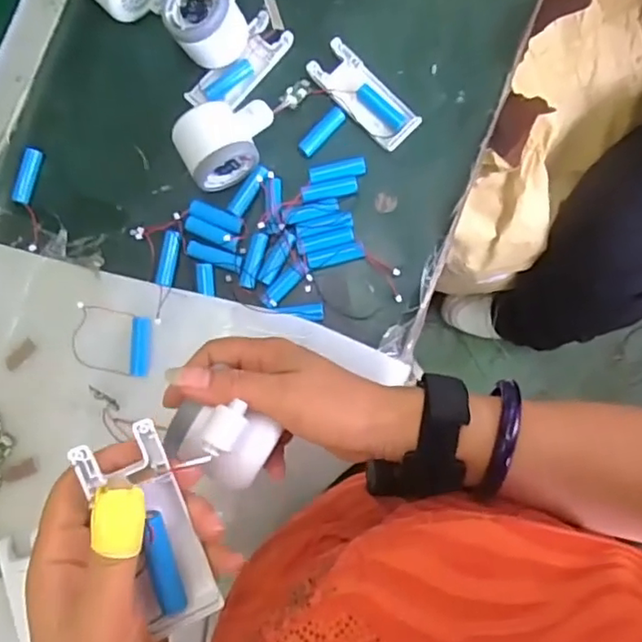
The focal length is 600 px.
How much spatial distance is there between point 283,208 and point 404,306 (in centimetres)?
13.4

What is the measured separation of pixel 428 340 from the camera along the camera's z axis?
48.22 inches

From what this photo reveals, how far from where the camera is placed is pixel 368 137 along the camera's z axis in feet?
1.732

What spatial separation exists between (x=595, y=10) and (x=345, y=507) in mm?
616

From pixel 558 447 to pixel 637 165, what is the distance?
533 mm

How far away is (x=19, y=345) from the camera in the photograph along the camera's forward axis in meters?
0.522

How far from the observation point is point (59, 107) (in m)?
0.546

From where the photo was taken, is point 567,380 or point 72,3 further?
point 567,380

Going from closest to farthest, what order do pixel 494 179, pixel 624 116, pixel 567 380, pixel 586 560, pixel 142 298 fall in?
pixel 586 560 < pixel 142 298 < pixel 494 179 < pixel 624 116 < pixel 567 380

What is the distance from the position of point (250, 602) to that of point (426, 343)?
921 mm

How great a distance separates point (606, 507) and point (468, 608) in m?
0.142

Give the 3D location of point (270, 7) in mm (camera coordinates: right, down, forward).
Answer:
(-44, -272, 522)

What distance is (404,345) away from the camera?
51.4 cm

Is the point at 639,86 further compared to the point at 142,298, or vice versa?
the point at 639,86

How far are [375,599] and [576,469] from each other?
0.144 meters

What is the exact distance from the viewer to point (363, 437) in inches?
12.68

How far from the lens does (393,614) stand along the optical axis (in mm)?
221

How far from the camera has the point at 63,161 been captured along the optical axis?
21.40 inches

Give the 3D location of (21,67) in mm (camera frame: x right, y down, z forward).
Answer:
(-276, -234, 554)

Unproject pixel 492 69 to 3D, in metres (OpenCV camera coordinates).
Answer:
(0.149, -0.219, 0.523)

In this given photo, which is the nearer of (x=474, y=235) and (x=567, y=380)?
(x=474, y=235)

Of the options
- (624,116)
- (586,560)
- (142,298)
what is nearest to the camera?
(586,560)

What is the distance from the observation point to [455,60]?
52.9 cm
